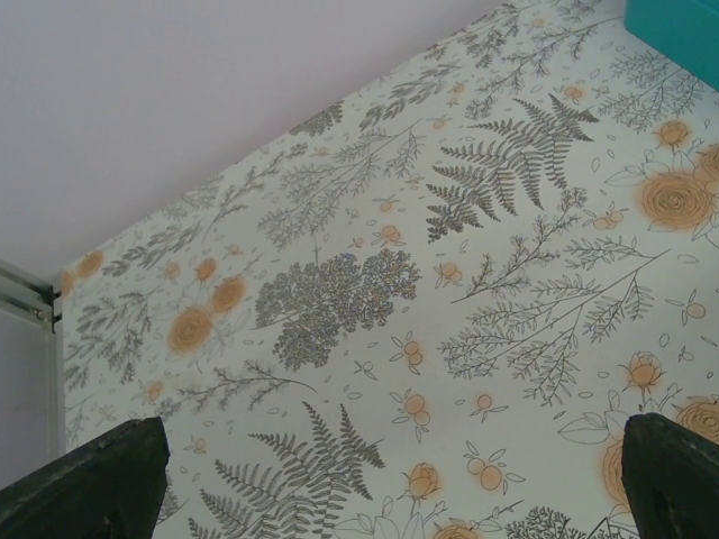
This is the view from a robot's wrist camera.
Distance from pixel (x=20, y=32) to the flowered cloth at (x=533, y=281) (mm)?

393 millimeters

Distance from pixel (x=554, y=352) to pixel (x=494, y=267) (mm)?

69 millimeters

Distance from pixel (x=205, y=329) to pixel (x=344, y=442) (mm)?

153 millimeters

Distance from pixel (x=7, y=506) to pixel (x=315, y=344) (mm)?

286 millimeters

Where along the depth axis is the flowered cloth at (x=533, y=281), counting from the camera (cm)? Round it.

31 centimeters

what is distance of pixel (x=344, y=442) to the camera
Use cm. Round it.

31 centimeters

